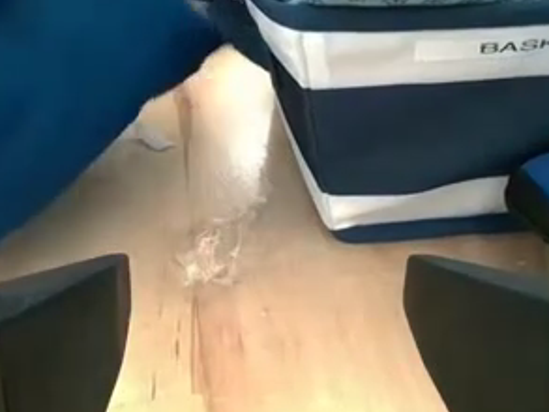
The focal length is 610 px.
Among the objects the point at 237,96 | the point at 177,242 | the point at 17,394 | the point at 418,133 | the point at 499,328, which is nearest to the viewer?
the point at 17,394

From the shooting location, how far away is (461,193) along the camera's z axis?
0.302 m

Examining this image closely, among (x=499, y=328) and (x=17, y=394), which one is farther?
(x=499, y=328)

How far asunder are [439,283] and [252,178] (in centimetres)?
29.9

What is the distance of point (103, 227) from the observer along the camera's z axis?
357mm

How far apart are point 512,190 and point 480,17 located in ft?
0.335

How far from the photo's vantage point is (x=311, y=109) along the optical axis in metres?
0.253

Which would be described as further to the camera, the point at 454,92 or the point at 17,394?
the point at 454,92

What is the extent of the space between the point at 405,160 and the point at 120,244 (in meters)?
0.167

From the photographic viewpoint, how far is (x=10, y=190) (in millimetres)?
260

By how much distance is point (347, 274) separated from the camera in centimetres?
32.0

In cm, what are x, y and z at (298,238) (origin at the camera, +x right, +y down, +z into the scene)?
(1.3, 1.8, 34.5)

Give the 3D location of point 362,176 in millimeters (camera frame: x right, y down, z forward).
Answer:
(40, -14, 286)

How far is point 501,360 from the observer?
0.088 m

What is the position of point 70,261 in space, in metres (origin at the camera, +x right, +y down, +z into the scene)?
(-0.115, 0.031, 0.333)

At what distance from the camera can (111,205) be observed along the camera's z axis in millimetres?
378

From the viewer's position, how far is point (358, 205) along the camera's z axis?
0.303 metres

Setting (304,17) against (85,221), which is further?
(85,221)

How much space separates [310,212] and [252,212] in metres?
0.035

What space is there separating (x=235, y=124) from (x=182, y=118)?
44 mm

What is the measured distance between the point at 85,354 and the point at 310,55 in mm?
170

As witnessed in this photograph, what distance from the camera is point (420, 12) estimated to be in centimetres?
21.9

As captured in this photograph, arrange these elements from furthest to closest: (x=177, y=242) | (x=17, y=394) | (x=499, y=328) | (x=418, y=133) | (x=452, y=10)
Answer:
(x=177, y=242) → (x=418, y=133) → (x=452, y=10) → (x=499, y=328) → (x=17, y=394)
